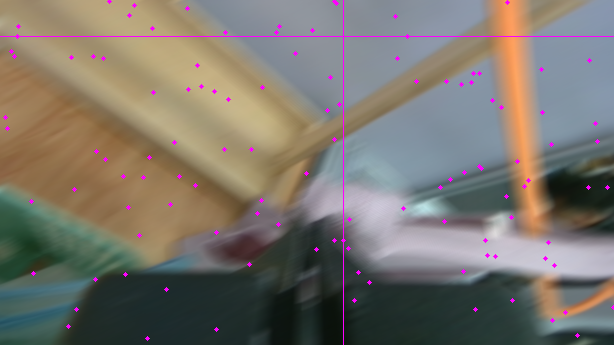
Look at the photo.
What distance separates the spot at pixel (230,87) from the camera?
Around 59.2cm.

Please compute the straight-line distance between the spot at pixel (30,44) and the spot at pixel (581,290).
Around 76.3cm.

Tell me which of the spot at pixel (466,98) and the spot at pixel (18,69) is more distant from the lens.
The spot at pixel (466,98).

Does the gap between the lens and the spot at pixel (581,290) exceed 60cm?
Nope.

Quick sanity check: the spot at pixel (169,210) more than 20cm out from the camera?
Yep.

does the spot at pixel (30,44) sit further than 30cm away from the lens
Yep.

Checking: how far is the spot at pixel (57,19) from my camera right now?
Around 44.9cm.

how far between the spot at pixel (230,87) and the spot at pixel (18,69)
Around 29.8cm.

